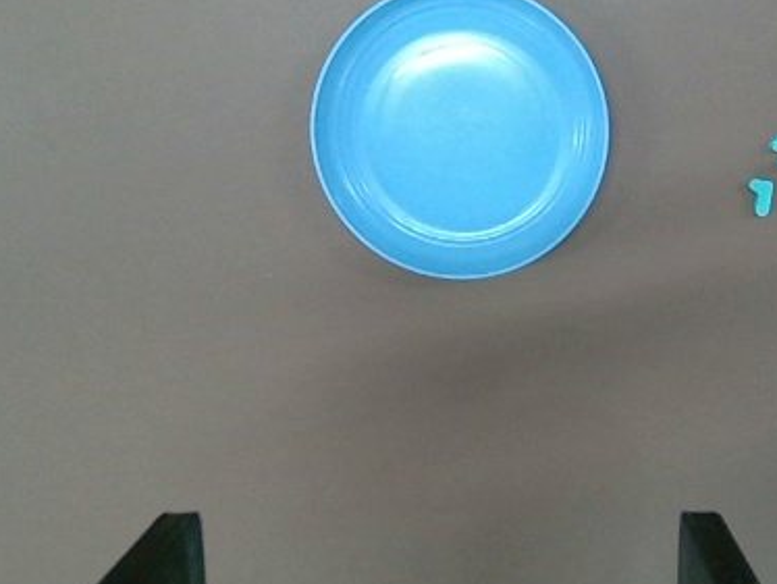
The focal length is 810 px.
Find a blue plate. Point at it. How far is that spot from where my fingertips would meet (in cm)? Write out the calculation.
Where the fingertips would meet: at (444, 530), depth ≈ 16.4 cm
Blue plate: at (458, 102), depth ≈ 54.8 cm
Ahead = object depth − fingertip depth = 54.8 − 16.4 = 38.4 cm
Right of the fingertips ≈ -1.5 cm
Down from the fingertips ≈ -14.5 cm
Distance = √(ahead² + right² + down²) = √(38.4² + (-1.5)² + (-14.5)²) = 41.1 cm
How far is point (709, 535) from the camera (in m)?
0.136
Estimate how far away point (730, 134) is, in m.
0.554
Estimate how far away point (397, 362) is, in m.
0.591
